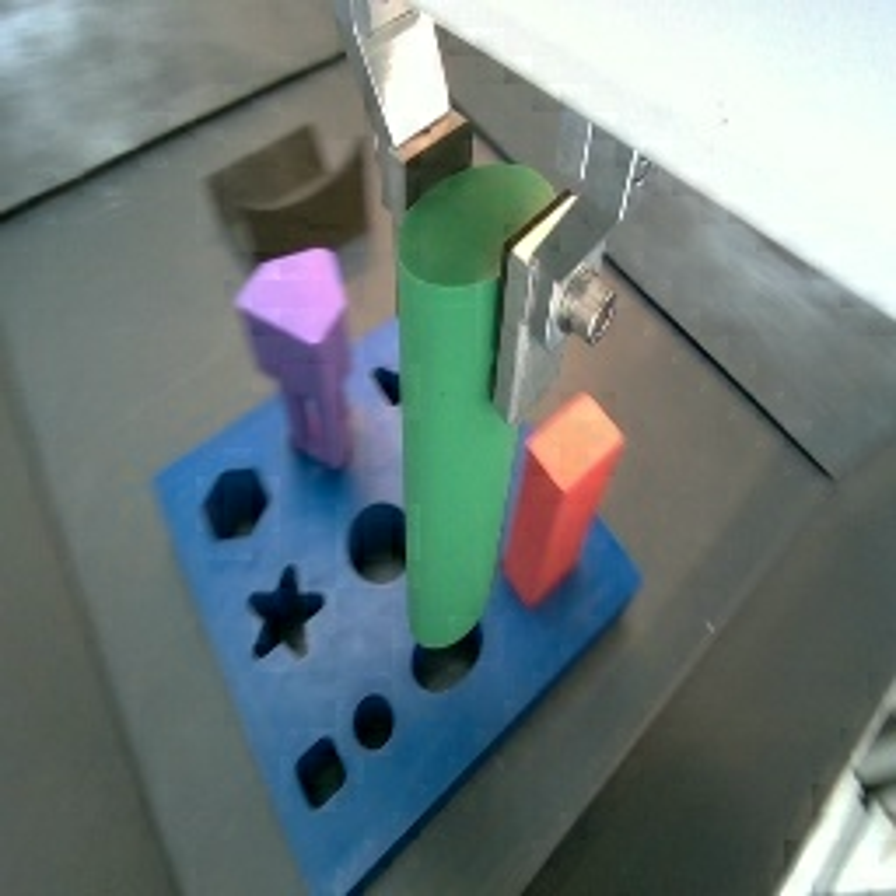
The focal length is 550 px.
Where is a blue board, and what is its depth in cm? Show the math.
Position in the image: (348, 740)
Endpoints: (193, 452), (495, 744)
Span in the image = √((495 - 193)² + (744 - 452)²) = 420 px
True span ≈ 24.1 cm
Depth = focal length · true span / span in the image = 550 · 24.1 / 420 = 31.6 cm
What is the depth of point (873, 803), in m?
0.33
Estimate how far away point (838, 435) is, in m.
0.43
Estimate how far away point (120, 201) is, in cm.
56.0
